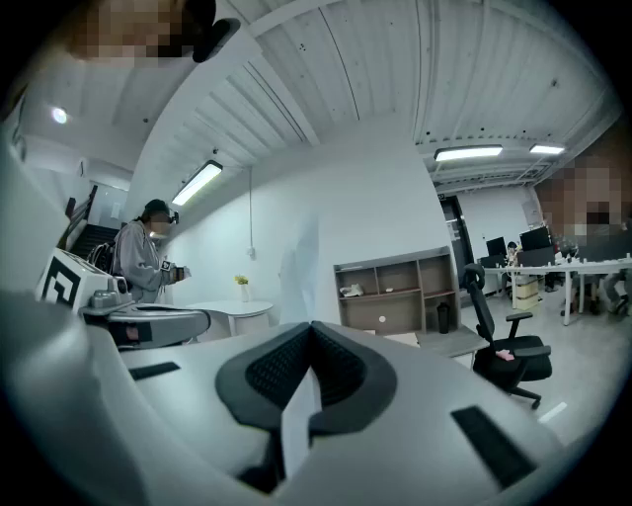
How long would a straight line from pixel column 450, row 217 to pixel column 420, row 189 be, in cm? approx 251.7 centimeters
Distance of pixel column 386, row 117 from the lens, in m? It's about 1.148 meters away.
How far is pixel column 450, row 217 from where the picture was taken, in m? Somewhere near 2.514 meters.
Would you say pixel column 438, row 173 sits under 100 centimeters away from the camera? No
